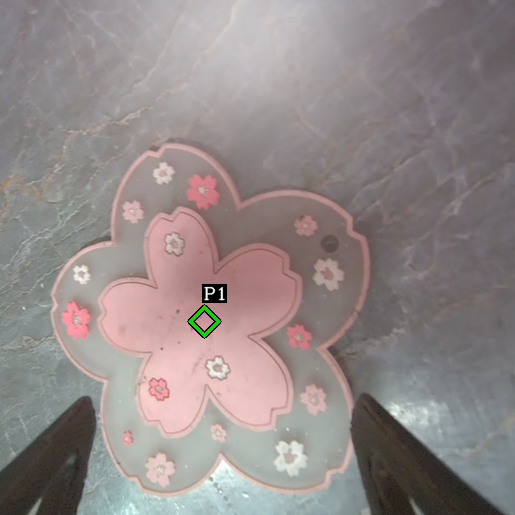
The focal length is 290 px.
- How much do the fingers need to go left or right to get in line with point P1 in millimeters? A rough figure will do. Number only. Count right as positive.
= -5
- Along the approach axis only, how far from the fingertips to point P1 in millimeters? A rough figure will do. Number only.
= 43
